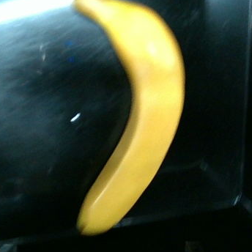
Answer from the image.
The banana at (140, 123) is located 9.3 centimetres from the end effector's fingertips.
